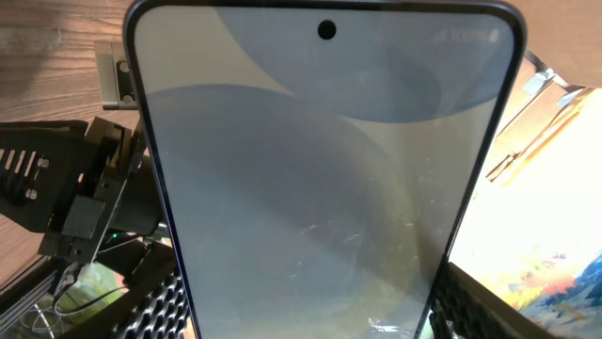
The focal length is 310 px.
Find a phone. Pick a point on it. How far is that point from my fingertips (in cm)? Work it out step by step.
Where the fingertips would meet: at (298, 278), depth ~ 9.5 cm
Phone: at (321, 104), depth ~ 6.4 cm
Ahead = object depth - fingertip depth = 6.4 - 9.5 = -3.1 cm
Right of the fingertips ~ 0.5 cm
Down from the fingertips ~ -4.7 cm
Distance = sqrt(ahead**2 + right**2 + down**2) = sqrt((-3.1)**2 + 0.5**2 + (-4.7)**2) = 5.7 cm
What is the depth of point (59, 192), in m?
0.173
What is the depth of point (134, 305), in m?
0.064
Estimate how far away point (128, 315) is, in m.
0.062
